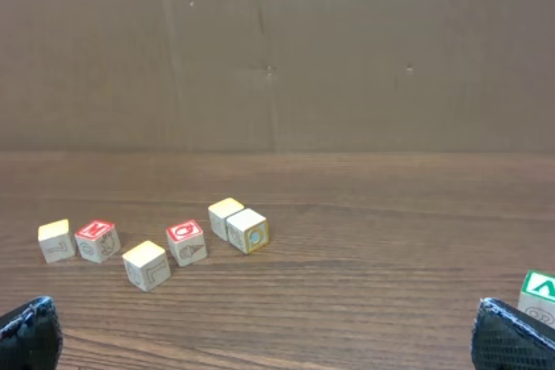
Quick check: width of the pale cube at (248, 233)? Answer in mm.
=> about 44mm
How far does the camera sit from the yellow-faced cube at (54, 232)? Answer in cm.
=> about 44.9cm
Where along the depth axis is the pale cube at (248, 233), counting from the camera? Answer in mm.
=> about 423mm
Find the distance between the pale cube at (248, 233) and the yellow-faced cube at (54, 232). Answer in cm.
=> about 20.7cm
